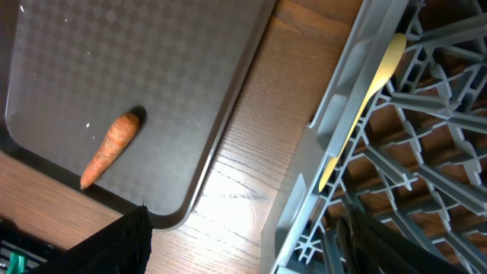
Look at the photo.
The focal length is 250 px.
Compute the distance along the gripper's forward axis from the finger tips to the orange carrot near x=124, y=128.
I'd say 7.0in.

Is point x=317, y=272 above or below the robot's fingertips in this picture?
In the picture, point x=317, y=272 is below the robot's fingertips.

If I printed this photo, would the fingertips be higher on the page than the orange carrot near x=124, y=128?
No.

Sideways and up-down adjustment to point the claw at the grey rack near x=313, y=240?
Approximately 3.1in right and 5.7in down.

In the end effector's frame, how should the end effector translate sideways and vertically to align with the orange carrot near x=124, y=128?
Shift 5.1in left and 1.3in down.

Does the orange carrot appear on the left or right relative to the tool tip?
Pretty sure it's left.

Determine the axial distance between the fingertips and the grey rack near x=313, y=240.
The grey rack near x=313, y=240 is 5.0in ahead.

